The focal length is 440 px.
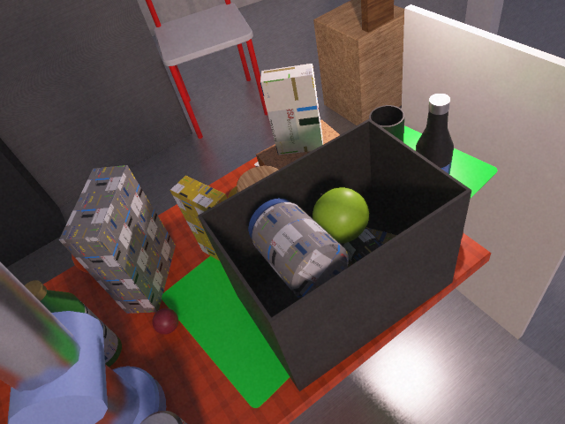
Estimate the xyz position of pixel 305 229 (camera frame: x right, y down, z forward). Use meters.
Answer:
(0.028, 0.022, 0.556)

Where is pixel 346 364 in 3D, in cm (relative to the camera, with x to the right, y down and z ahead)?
(9.6, 22.9, 66.0)

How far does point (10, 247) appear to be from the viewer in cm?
192.9

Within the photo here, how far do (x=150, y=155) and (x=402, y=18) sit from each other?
1385 mm

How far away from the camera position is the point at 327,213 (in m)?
0.595

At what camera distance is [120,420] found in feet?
1.964

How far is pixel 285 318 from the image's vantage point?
1.616ft

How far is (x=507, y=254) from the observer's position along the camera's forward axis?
1.201 metres

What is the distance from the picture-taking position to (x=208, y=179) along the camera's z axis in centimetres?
212.0

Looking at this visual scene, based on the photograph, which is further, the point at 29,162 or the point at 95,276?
the point at 29,162

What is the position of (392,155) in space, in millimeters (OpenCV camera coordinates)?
(166, -86, 663)

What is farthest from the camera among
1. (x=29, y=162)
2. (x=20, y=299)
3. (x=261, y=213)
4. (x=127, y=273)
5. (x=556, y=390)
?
(x=29, y=162)

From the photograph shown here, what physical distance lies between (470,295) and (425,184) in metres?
0.998

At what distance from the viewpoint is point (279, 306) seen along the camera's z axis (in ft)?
2.422

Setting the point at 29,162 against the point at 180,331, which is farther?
the point at 29,162

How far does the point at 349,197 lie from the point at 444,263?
18.3 cm

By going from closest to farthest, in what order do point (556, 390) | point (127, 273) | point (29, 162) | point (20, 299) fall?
point (20, 299), point (127, 273), point (556, 390), point (29, 162)

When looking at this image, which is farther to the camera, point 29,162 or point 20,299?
point 29,162

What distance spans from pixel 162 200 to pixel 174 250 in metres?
1.271

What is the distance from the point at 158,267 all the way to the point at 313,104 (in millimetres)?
409

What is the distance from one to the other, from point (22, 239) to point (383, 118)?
172.7 cm

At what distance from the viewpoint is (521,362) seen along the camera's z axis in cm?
133.4

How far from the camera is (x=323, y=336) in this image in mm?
574
